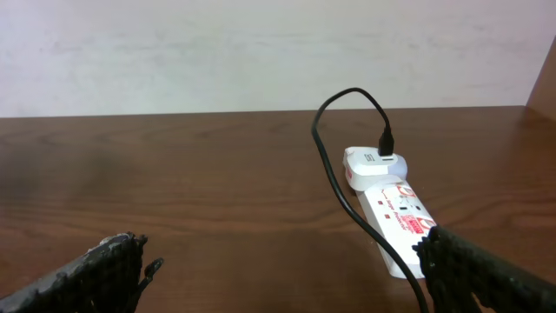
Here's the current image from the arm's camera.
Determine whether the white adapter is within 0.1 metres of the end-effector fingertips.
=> No
